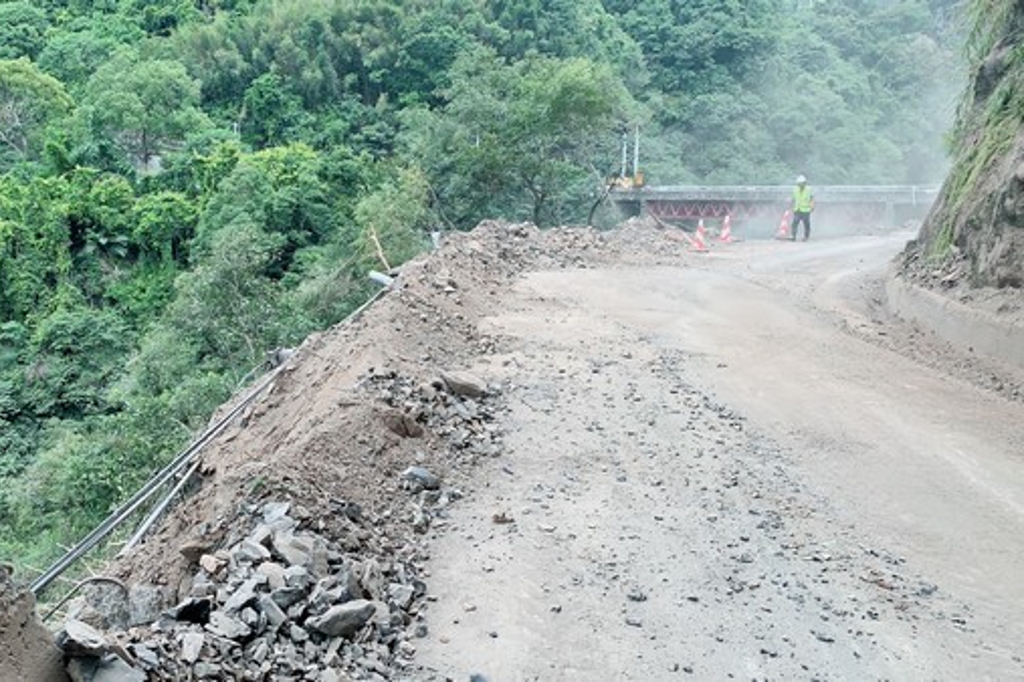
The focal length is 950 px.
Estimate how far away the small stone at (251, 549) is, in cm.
497.3
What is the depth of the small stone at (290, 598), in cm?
463.3
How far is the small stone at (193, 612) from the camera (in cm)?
442.6
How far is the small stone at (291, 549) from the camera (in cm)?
502.3
